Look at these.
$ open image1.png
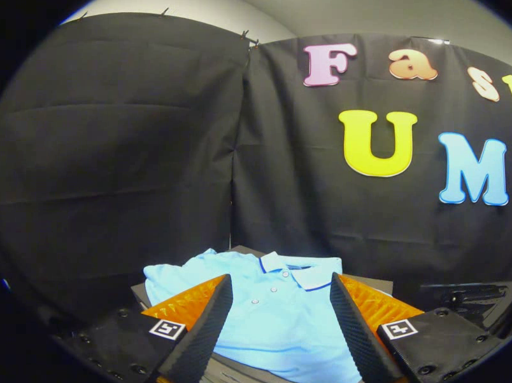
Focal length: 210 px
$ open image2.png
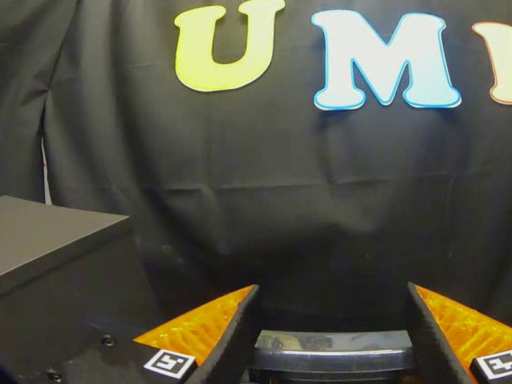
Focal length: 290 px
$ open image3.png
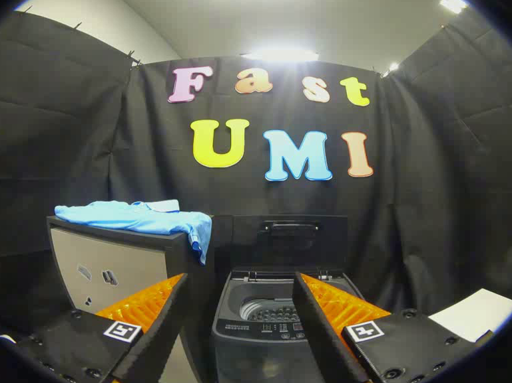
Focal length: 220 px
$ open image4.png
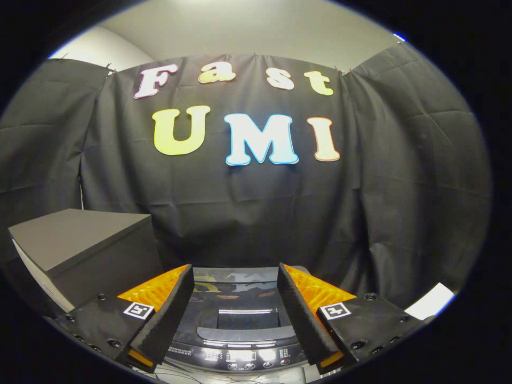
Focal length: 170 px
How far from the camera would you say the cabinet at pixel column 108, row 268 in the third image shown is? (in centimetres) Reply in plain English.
Looks like 35.9 cm.
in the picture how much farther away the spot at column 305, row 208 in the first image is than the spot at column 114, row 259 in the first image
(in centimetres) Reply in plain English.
Depth difference is 27.0 cm.
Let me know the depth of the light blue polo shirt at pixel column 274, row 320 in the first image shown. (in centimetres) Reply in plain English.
Around 22.0 cm.
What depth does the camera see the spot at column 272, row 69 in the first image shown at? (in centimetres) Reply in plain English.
Looks like 89.6 cm.
